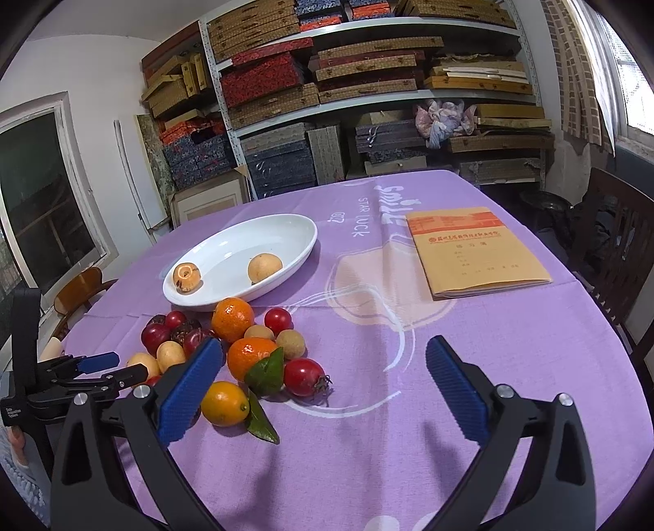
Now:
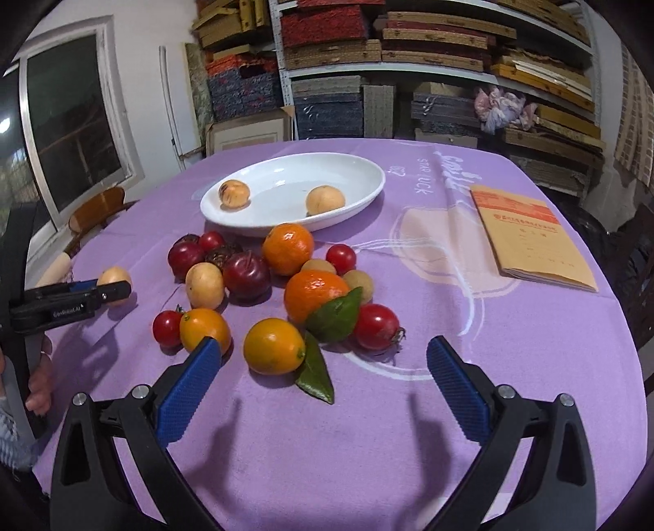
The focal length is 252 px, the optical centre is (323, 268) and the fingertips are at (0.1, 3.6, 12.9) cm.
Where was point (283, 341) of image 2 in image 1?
[227, 399]
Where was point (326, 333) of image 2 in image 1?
[264, 388]
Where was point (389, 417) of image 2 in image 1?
[325, 451]
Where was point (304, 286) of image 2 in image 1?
[237, 353]
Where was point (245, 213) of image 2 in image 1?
[200, 291]
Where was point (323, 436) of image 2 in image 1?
[274, 470]
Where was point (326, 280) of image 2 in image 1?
[254, 346]
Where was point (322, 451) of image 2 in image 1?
[274, 482]
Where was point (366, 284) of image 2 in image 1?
[296, 340]
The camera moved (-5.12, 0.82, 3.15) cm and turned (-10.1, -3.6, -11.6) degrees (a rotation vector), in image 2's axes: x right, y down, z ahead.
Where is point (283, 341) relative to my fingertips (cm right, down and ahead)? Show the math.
Match in image 1: (227, 399)
Lens distortion: too large to triangulate
Depth by eye ≈ 14.2 cm
Right of the camera ≈ -2.3 cm
Down from the camera ≈ 4.3 cm
From the fingertips = (right, down, depth) − fingertips = (-2.3, 4.3, 14.2) − (0.1, 3.6, 12.9) = (-2.4, 0.7, 1.3) cm
Between the fingers? maybe
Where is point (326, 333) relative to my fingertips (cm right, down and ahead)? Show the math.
Match in image 1: (264, 388)
Lens distortion: too large to triangulate
Depth by eye ≈ 15.6 cm
Right of the camera = (x − centre x) × depth ÷ focal length = (326 − 323) × 15.6 ÷ 252 = 0.2 cm
Down from the camera = (y − centre y) × depth ÷ focal length = (333 − 268) × 15.6 ÷ 252 = 4.0 cm
From the fingertips = (right, down, depth) − fingertips = (0.2, 4.0, 15.6) − (0.1, 3.6, 12.9) = (0.1, 0.4, 2.7) cm
Between the fingers? no
